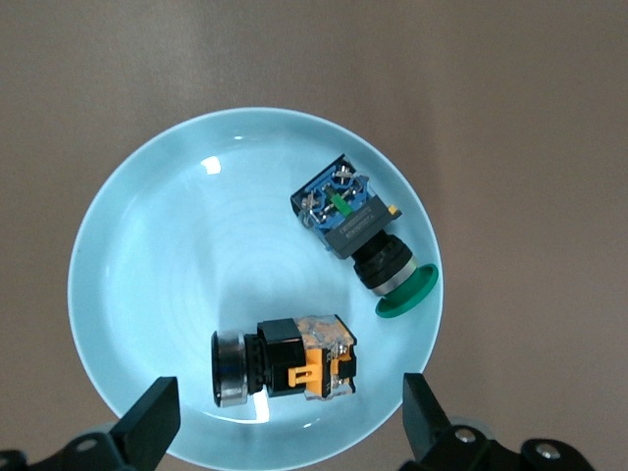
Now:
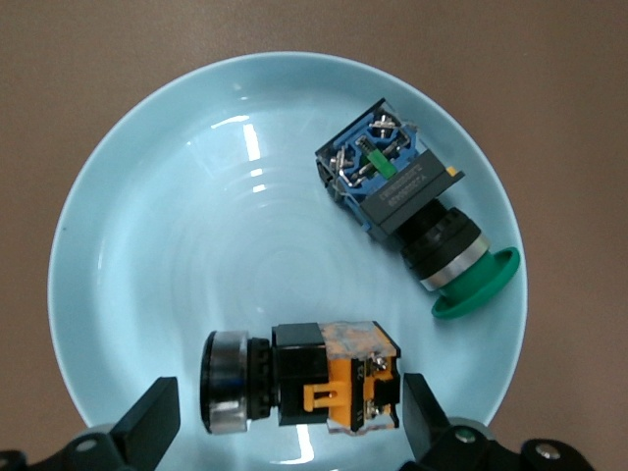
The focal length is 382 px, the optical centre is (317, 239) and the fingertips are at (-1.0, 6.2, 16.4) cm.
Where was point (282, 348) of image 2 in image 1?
[271, 342]
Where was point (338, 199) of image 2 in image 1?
[306, 225]
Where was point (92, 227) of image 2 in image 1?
[101, 245]
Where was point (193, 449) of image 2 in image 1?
[191, 417]
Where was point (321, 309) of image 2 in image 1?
[292, 306]
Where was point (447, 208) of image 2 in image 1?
[388, 234]
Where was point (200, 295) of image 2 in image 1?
[194, 298]
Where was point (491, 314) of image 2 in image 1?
[417, 311]
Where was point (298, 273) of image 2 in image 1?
[274, 279]
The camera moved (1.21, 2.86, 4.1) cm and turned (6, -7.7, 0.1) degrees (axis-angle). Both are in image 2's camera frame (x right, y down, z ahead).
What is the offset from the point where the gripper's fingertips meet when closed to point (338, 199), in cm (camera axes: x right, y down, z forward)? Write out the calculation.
In image 1: (306, 225)
Lens distortion: small
With the camera's turn undone = (306, 225) rotated by (-6, 7.7, -0.1) degrees = (358, 265)
Disparity in y = 265 − 199 = 66 px
Pixels from centre = 265 − 239 = 26 px
Depth = (focal length × move down − pixels from centre × move ahead) / disparity = (382 × 2.86 − 26 × 4.1) / 66 = (1092.52 − 106.6) / 66 = 985.92 / 66 = 14.9 cm
Right of the camera = (x − centre x) × depth / focal length = (338 − 317) × 14.9 / 382 = 0.8 cm
Down from the camera = (y − centre y) × depth / focal length = (199 − 239) × 14.9 / 382 = -1.6 cm
From the fingertips = (right, down, depth) − fingertips = (0.8, -1.6, 14.9) − (-1.0, 6.2, 16.4) = (1.8, -7.8, -1.5) cm
Between the fingers? no
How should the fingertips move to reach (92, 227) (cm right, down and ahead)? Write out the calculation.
In image 1: (101, 245)
Lens distortion: small
With the camera's turn undone = (101, 245) rotated by (-6, 7.7, -0.1) degrees = (163, 284)
Disparity in x = 163 − 92 = 71 px
Pixels from centre = 163 − 317 = -154 px
Depth = (focal length × move right − pixels from centre × move ahead) / disparity = (382 × 1.21 − (-154) × 4.1) / 71 = (462.22 − (-631.4)) / 71 = 1093.62 / 71 = 15.4 cm
Right of the camera = (x − centre x) × depth / focal length = (92 − 317) × 15.4 / 382 = -9.1 cm
Down from the camera = (y − centre y) × depth / focal length = (227 − 239) × 15.4 / 382 = -0.5 cm
From the fingertips = (right, down, depth) − fingertips = (-9.1, -0.5, 15.4) − (-1.0, 6.2, 16.4) = (-8.1, -6.7, -1.0) cm
Between the fingers? no
